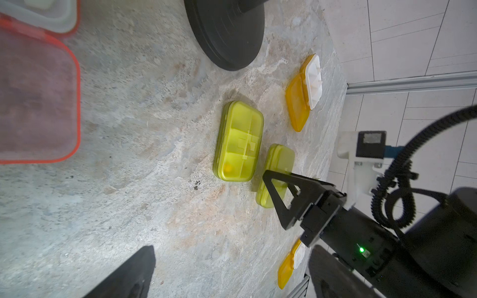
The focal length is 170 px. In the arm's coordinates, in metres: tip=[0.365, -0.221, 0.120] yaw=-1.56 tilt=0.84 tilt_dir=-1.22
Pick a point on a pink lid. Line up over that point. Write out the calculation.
Pink lid: pixel (39, 103)
Spot straight below the gripper: (156, 195)
Error right in the picture: about -0.064 m
Error up in the picture: about 0.078 m
Picture right, in the arm's axes = (cos(yaw), sin(yaw)) = (cos(-1.56), sin(-1.56)) = (0.011, -1.000)
Picture up, in the arm's axes = (-sin(yaw), cos(yaw)) = (1.000, 0.011)
Move = error right * picture right + error up * picture up = -0.064 * (0.011, -1.000) + 0.078 * (1.000, 0.011) = (0.077, 0.065) m
Goal = tip + move = (0.365, -0.221) + (0.077, 0.065) = (0.442, -0.156) m
Distance to move = sqrt(0.077^2 + 0.065^2) = 0.101 m
Lined up already (within 0.02 m)? 0.101 >= 0.02, so no
